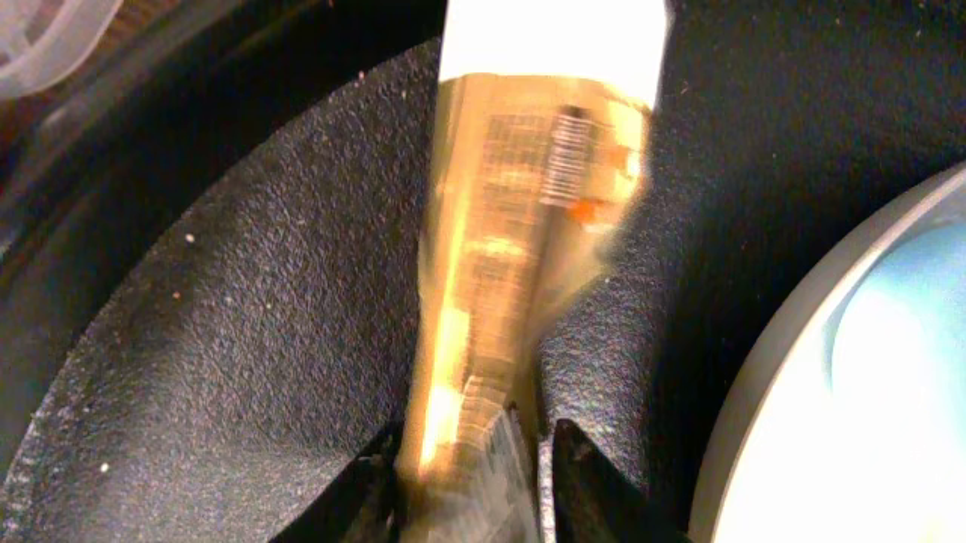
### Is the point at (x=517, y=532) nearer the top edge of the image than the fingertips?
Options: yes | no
no

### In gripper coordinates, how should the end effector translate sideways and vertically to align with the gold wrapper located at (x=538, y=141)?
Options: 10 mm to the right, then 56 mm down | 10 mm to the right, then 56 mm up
10 mm to the right, then 56 mm up

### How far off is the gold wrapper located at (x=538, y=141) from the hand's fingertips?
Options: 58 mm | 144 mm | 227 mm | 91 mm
58 mm

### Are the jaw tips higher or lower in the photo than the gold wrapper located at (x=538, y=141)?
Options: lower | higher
lower

